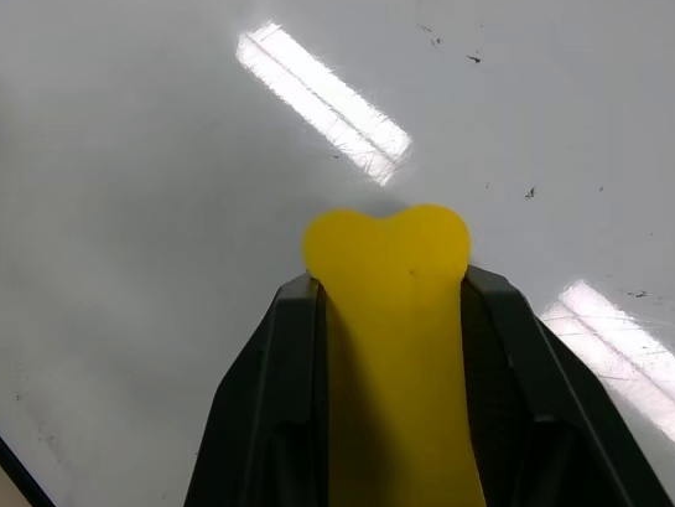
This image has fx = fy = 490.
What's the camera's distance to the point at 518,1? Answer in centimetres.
12.2 cm.
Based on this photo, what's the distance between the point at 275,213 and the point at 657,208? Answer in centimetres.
9.2 cm.
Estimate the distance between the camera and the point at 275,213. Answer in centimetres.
12.9 cm.
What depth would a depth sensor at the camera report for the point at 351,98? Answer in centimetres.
12.8 cm.
